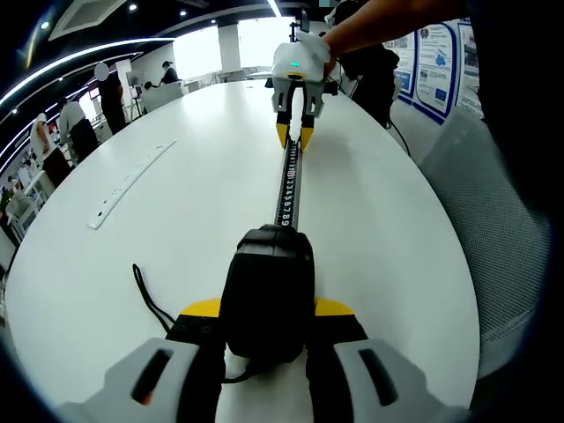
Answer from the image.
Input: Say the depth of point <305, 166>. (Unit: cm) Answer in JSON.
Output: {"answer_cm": 28.4}
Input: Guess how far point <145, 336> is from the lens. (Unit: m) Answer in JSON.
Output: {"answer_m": 0.113}
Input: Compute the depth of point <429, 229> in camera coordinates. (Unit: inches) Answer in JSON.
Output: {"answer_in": 7.4}
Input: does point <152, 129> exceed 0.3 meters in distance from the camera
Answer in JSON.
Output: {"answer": true}
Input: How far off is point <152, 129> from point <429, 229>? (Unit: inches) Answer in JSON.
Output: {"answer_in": 32.8}
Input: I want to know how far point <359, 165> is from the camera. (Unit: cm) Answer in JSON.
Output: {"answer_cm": 29.0}
